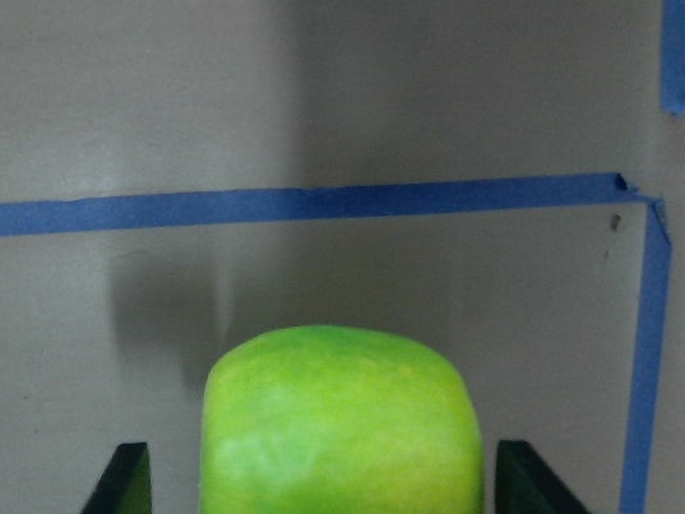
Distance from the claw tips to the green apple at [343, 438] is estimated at 3.7 cm.
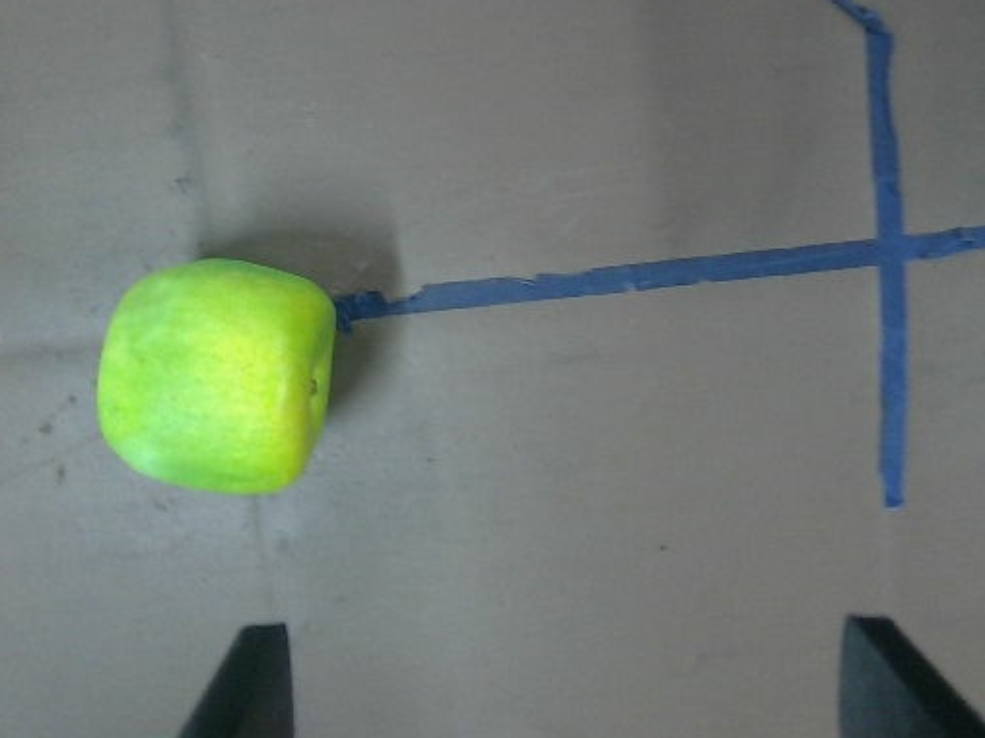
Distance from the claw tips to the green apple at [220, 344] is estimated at 15.5 cm.
